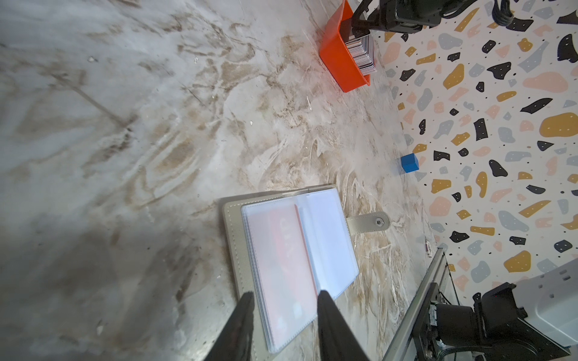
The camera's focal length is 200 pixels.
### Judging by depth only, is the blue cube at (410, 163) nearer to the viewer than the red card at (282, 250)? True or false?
false

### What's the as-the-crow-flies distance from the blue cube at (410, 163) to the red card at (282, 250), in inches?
Estimated: 18.5 inches.

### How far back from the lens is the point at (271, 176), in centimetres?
Depth: 18.4 centimetres.

